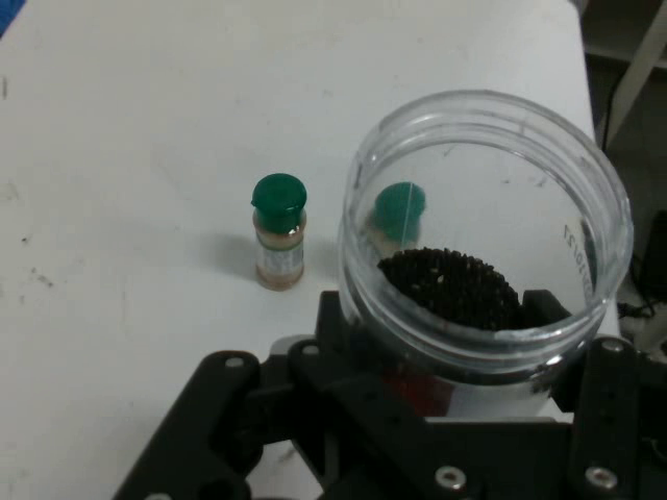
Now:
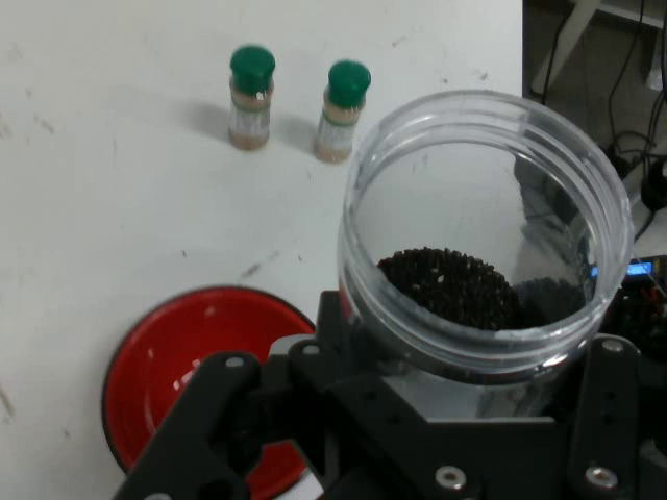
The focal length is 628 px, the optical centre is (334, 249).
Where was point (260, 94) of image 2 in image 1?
[290, 230]
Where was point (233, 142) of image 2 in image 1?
[262, 280]
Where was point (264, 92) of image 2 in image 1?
[295, 227]
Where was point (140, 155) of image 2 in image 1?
[153, 307]
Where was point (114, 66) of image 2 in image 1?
[123, 199]
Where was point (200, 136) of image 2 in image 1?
[223, 276]
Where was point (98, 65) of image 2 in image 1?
[105, 200]
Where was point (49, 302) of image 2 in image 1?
out of view
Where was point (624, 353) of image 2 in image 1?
on the gripper
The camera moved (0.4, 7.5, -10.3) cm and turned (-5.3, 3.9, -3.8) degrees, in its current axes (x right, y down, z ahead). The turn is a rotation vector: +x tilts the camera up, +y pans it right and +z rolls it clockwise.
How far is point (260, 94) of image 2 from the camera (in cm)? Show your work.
In image 1: (290, 230)
Lens distortion: small
With the camera's turn undone = (290, 230) rotated by (5.3, -3.9, 3.8) degrees = (250, 167)
Parallax in y = 167 − 94 = 73 px
Pixels from centre = 167 − 249 = -82 px
Depth = (focal length × move down − pixels from centre × move ahead) ÷ parallax = (628 × 7.5 − (-82) × (-10.3)) ÷ 73 = (4710 − 844.6) ÷ 73 = 3865.4 ÷ 73 = 53.0 cm
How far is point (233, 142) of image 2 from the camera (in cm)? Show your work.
In image 1: (262, 280)
Lens distortion: small
With the camera's turn undone = (262, 280) rotated by (5.3, -3.9, 3.8) degrees = (218, 216)
Parallax in y = 216 − 142 = 74 px
Pixels from centre = 216 − 249 = -33 px
Depth = (focal length × move down − pixels from centre × move ahead) ÷ parallax = (628 × 7.5 − (-33) × (-10.3)) ÷ 74 = (4710 − 339.9) ÷ 74 = 4370.1 ÷ 74 = 59.1 cm
